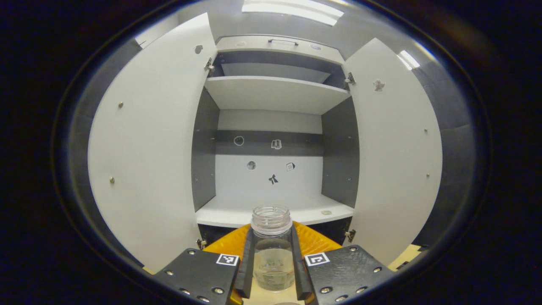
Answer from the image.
Q: How far off is pixel (236,159) from whoever took this picture in cm?
A: The depth is 60.2 cm.
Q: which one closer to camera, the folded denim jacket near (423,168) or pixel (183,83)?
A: I can't see the folded denim jacket here.
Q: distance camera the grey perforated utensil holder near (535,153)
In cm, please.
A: The camera can't see the grey perforated utensil holder from here.
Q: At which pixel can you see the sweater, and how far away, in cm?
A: No sweater in view, so I can't say.
Q: Report the depth value at pixel (329,213). In cm, please.
A: Roughly 36.6 cm.
Q: Determine whether the cabinet near (271,95) is positioned at a distance of less than 60 cm from the camera.
A: yes
